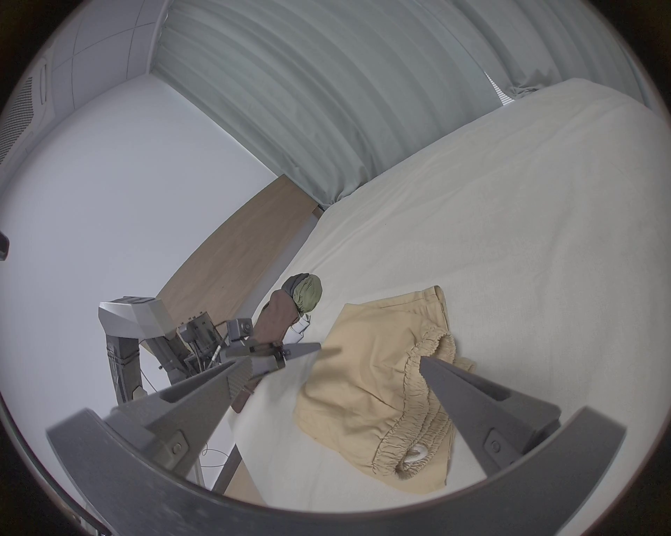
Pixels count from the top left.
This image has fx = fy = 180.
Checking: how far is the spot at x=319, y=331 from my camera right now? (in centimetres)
43.3 cm.
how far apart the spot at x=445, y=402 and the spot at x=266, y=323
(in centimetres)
60.3 cm.
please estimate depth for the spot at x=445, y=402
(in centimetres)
6.3 cm.
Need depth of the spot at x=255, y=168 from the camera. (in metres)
1.268 m.
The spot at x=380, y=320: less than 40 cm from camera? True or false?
True.
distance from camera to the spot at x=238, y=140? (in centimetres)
117.5 cm.
